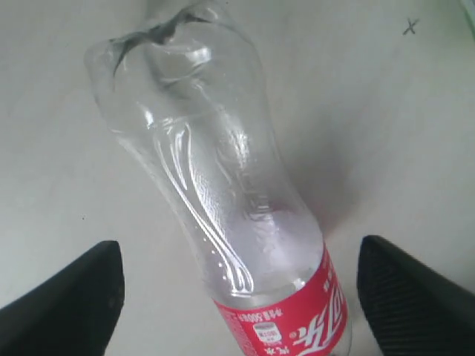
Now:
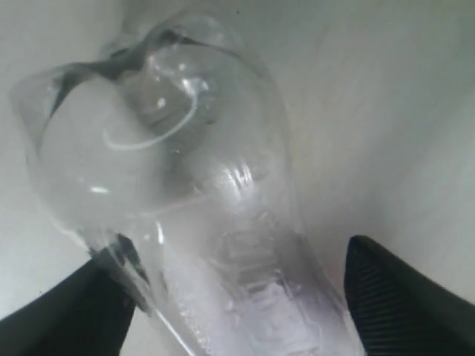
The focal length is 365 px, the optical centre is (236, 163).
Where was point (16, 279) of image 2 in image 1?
[65, 209]
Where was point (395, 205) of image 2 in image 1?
[347, 149]
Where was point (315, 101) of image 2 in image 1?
[283, 68]
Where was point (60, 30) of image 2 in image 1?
[102, 18]
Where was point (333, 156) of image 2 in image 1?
[299, 111]
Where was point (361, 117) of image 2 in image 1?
[317, 80]
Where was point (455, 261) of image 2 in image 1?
[397, 195]
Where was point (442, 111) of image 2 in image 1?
[377, 75]
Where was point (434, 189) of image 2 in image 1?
[376, 136]
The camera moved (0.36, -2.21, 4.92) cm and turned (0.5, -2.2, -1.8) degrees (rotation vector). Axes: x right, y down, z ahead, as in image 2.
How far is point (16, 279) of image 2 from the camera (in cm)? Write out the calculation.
In image 1: (65, 209)
Lens distortion: small
With the camera's turn undone = (65, 209) rotated by (-0.5, 2.2, 1.8) degrees = (80, 206)
Disparity in y = 206 - 279 = -73 px
Pixels from centre = 206 - 163 = 43 px
Depth = (focal length * move down - pixels from centre * move ahead) / disparity = (365 * (-2.21) - 43 * 4.92) / (-73) = (-806.65 - 211.56) / (-73) = -1018.21 / (-73) = 13.9 cm
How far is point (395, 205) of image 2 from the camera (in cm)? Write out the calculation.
In image 1: (347, 149)
Lens distortion: small
With the camera's turn undone = (347, 149) rotated by (-0.5, 2.2, 1.8) degrees = (363, 156)
Disparity in y = 156 - 205 = -49 px
Pixels from centre = 156 - 163 = -7 px
Depth = (focal length * move down - pixels from centre * move ahead) / disparity = (365 * (-2.21) - (-7) * 4.92) / (-49) = (-806.65 - (-34.44)) / (-49) = -772.21 / (-49) = 15.8 cm
